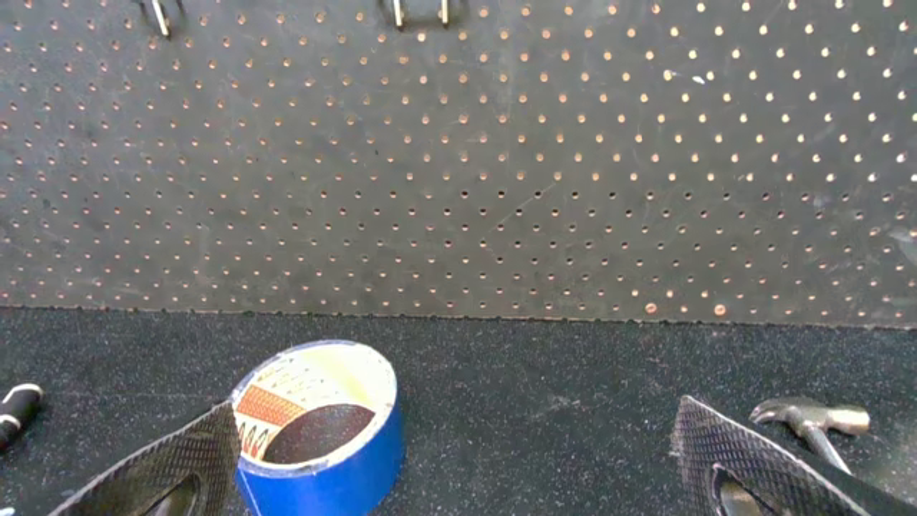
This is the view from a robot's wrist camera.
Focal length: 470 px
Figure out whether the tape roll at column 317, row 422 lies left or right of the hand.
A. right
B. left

B. left

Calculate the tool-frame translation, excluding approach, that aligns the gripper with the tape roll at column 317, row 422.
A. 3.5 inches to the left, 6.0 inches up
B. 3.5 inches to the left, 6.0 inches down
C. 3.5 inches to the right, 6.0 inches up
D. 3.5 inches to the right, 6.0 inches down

B. 3.5 inches to the left, 6.0 inches down

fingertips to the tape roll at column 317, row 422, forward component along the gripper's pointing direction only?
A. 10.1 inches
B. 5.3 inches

B. 5.3 inches

